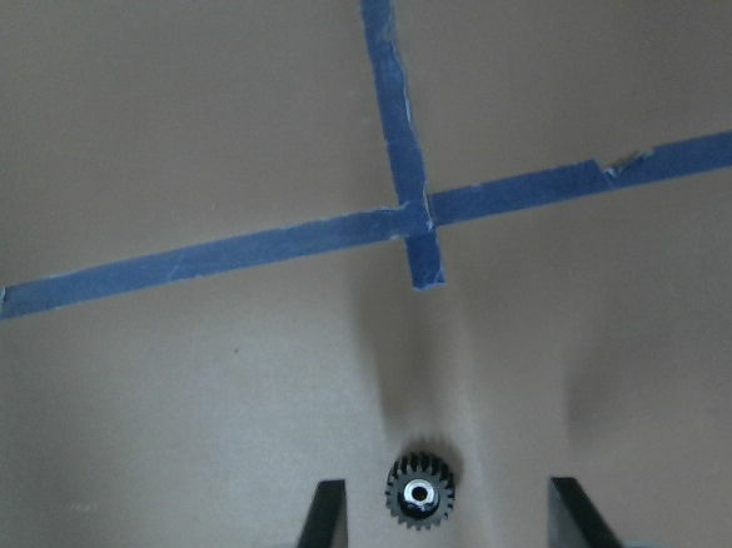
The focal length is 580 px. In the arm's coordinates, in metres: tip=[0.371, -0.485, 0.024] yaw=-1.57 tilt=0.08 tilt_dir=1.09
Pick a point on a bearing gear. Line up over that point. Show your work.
Bearing gear: pixel (418, 494)
Where the gripper would land: (446, 481)
Offset right in the image ≈ -0.009 m
Offset up in the image ≈ -0.006 m
Image right, in the arm's axes = (cos(yaw), sin(yaw)) = (cos(-1.57), sin(-1.57)) = (0.001, -1.000)
Image up, in the arm's axes = (-sin(yaw), cos(yaw)) = (1.000, 0.001)
Move = offset right × image right + offset up × image up = -0.009 × (0.001, -1.000) + (-0.006) × (1.000, 0.001) = (-0.006, 0.009) m
Goal = tip + move = (0.371, -0.485) + (-0.006, 0.009) = (0.365, -0.476) m
Length of the move = √((-0.006)² + 0.009²) = 0.011 m
Lined up before moving (within 0.02 m)? 0.011 < 0.02, so yes
